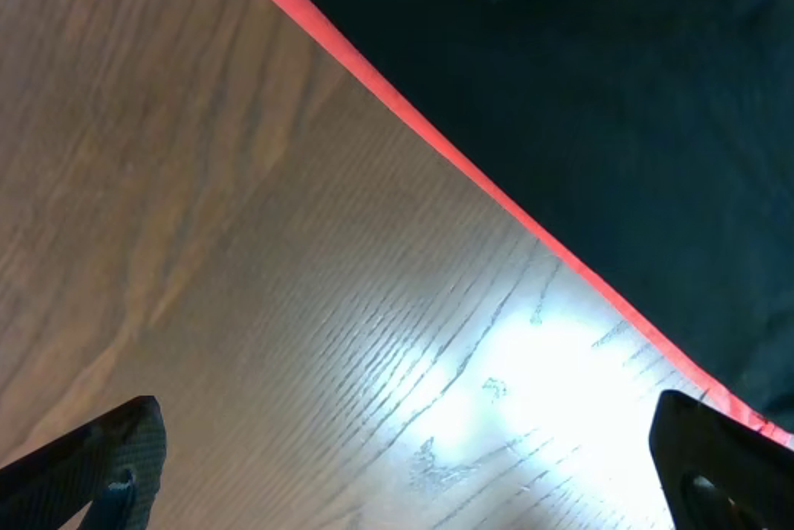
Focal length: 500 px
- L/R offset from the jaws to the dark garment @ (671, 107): right by 0.141 m
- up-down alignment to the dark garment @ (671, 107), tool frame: up by 0.033 m
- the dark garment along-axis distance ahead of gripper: 0.199 m
